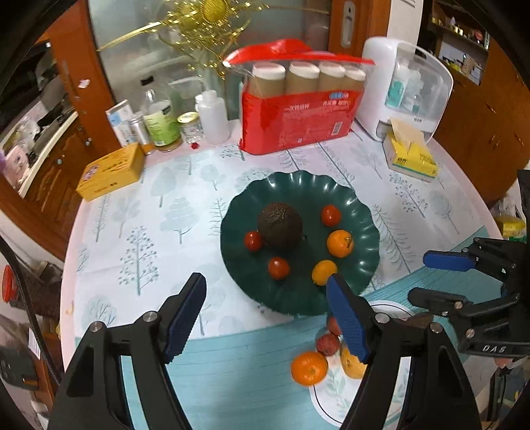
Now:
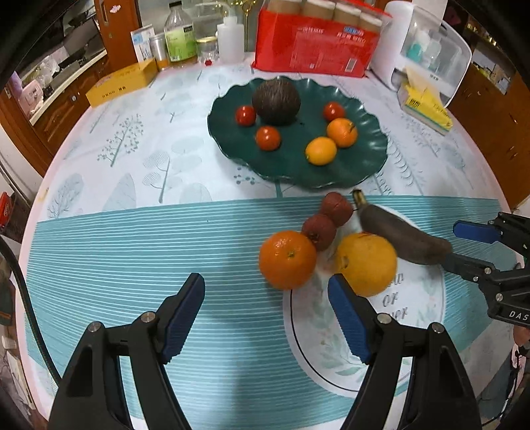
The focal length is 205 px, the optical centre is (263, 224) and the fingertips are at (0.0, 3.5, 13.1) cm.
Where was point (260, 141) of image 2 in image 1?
[272, 272]
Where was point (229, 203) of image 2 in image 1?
[258, 331]
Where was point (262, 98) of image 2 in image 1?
[268, 227]
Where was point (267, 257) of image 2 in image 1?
[297, 375]
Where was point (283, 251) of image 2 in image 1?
[307, 369]
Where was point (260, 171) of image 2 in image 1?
[276, 303]
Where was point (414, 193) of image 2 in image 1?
[402, 274]
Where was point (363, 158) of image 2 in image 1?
[360, 263]
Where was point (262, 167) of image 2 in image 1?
[278, 298]
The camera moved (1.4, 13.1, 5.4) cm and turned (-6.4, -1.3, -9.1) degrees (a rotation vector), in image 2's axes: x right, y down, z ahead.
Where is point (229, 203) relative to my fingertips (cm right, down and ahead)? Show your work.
In image 1: (258, 331)
Lens distortion: too large to triangulate
Estimated depth ≈ 20.1 cm
Right of the camera ≈ -3.5 cm
Down from the camera ≈ -2.1 cm
Offset = (right, down, depth) - fingertips = (-3.5, -2.1, 20.1) - (0.0, 3.5, 13.1) = (-3.5, -5.6, 7.0) cm
Between the fingers? no
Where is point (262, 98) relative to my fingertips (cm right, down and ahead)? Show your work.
In image 1: (268, 227)
Lens distortion: too large to triangulate
Estimated depth ≈ 20.7 cm
Right of the camera ≈ -0.2 cm
Down from the camera ≈ -14.7 cm
Offset = (right, down, depth) - fingertips = (-0.2, -14.7, 20.7) - (0.0, 3.5, 13.1) = (-0.2, -18.2, 7.6) cm
Between the fingers? no
